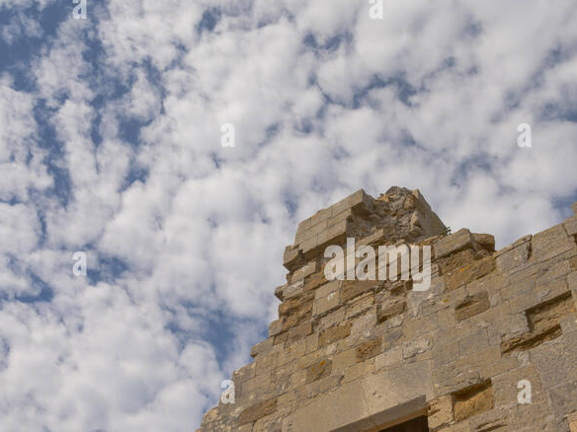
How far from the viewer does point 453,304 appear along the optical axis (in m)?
6.22

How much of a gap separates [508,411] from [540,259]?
57.3 inches

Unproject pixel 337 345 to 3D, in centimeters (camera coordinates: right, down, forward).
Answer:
(50, 131, 696)

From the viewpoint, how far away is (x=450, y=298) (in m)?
6.31

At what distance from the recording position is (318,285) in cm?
789

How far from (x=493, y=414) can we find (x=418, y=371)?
0.97 m

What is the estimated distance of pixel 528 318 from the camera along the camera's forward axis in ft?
18.2

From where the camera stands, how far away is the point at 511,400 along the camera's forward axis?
201 inches

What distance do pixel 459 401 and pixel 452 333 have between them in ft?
2.34

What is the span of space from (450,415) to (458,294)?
4.18ft

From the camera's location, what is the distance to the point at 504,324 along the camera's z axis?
222 inches

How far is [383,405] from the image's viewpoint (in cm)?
598

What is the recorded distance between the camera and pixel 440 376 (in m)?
5.74

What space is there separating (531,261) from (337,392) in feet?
7.10

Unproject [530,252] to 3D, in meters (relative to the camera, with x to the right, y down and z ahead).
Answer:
(2.13, 0.31, 5.99)

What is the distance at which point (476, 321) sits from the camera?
5.89 meters

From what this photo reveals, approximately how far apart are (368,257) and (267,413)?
77.7 inches

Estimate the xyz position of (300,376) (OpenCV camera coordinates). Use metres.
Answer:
(0.13, 1.64, 7.04)
